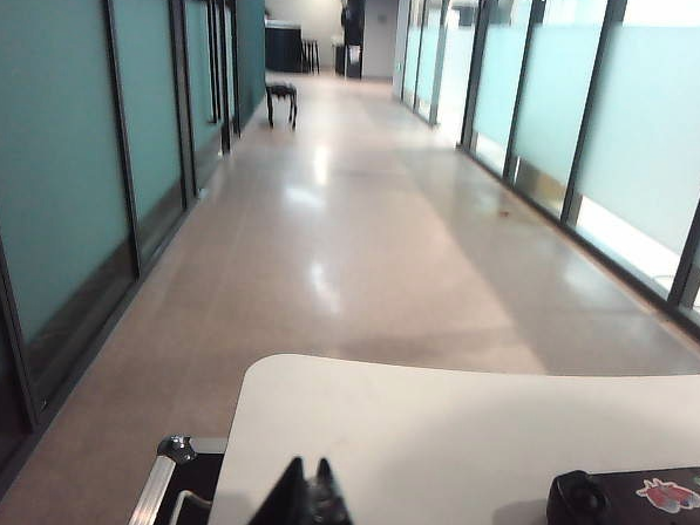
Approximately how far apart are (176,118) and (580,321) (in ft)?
7.330

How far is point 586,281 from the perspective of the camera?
2.571 metres

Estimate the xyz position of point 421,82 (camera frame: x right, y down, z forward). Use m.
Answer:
(0.856, -2.153, 6.369)

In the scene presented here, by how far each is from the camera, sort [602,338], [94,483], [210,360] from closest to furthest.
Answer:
[94,483] < [210,360] < [602,338]

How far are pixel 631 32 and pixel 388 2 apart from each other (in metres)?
4.606

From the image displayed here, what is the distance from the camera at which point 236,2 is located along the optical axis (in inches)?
178.44

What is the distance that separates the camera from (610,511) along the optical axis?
1.295ft

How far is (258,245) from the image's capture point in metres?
2.781

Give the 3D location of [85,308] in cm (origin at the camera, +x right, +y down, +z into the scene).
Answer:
(-86.6, 15.2, 176.5)

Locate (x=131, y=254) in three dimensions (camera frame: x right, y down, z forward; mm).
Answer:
(-889, -31, 2193)

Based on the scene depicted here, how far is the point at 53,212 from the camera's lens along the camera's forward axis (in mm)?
1520

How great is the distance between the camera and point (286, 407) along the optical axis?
1.767 ft

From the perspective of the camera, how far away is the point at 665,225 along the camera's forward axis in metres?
2.349

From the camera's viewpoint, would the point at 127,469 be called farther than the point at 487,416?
Yes

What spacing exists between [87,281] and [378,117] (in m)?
5.293

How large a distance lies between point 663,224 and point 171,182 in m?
2.393

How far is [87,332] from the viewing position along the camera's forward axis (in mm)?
1795

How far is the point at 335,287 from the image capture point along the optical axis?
2.373m

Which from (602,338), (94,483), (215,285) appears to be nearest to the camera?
(94,483)

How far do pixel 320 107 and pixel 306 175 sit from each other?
9.115ft

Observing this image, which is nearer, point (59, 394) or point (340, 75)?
point (59, 394)

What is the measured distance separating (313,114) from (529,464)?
6.125m

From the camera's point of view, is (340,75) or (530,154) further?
(340,75)
